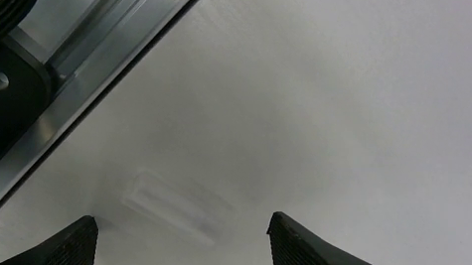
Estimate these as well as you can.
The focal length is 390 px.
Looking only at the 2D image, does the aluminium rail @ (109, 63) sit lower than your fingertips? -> no
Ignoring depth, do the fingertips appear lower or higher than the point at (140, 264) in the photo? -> higher
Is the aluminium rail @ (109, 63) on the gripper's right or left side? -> left
